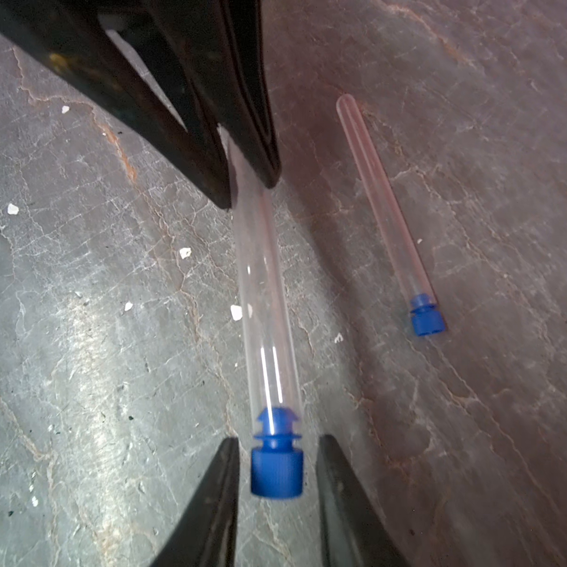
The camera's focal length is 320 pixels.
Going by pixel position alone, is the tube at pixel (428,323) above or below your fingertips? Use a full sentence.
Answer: The tube at pixel (428,323) appears above the fingertips in the photo.
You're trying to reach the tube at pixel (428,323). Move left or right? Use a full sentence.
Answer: To grasp the tube at pixel (428,323), the jaws have to slide right.
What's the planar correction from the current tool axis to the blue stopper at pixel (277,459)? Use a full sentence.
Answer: You point straight at the blue stopper at pixel (277,459) after moving 0 millimeters to the right and 7 millimeters up.
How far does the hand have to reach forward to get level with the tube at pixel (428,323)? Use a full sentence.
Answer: The axial distance from the jaws to the tube at pixel (428,323) is 81 millimeters.
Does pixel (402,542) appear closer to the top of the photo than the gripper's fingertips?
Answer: No.
